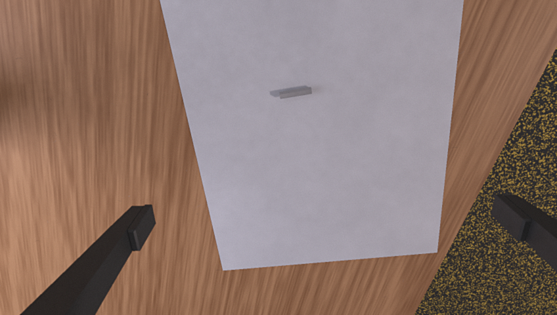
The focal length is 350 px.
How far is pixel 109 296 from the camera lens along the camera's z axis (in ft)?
1.56

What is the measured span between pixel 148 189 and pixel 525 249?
1757 millimetres

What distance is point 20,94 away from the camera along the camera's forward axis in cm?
35.5

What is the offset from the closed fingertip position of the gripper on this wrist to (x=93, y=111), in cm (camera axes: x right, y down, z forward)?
(-20.3, -6.3, 25.5)

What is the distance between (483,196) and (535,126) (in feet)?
1.09

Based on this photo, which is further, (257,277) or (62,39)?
(257,277)

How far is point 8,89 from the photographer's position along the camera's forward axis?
0.35 m

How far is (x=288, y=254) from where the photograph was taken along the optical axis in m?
0.44

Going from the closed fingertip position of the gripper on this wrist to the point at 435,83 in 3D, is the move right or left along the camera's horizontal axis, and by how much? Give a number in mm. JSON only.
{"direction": "right", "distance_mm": 142}

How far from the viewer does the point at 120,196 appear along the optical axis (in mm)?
407

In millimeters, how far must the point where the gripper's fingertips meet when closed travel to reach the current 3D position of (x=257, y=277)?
381

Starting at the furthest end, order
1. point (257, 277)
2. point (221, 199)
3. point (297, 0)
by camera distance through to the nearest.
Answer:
point (257, 277) → point (221, 199) → point (297, 0)

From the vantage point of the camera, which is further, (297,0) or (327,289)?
(327,289)

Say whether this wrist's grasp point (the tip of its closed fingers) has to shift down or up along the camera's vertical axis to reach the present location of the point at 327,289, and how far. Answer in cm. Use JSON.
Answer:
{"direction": "down", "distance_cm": 15.9}

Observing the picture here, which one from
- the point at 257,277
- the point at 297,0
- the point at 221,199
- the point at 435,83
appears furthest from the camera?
the point at 257,277

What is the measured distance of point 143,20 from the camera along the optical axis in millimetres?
325

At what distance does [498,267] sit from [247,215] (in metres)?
1.66

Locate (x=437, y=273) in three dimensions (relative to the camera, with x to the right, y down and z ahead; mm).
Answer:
(741, 543, 1641)

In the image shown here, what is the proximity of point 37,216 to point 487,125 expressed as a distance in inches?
20.37

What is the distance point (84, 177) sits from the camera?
396mm

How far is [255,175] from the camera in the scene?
39.4 centimetres

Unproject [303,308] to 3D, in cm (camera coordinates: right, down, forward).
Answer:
(3.5, 20.8, 48.4)

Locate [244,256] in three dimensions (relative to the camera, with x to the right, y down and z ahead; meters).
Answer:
(-0.043, 0.124, 0.444)

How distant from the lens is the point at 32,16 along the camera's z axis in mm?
324

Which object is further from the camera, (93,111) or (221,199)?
(221,199)

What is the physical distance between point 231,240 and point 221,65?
212 millimetres

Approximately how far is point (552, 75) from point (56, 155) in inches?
59.43
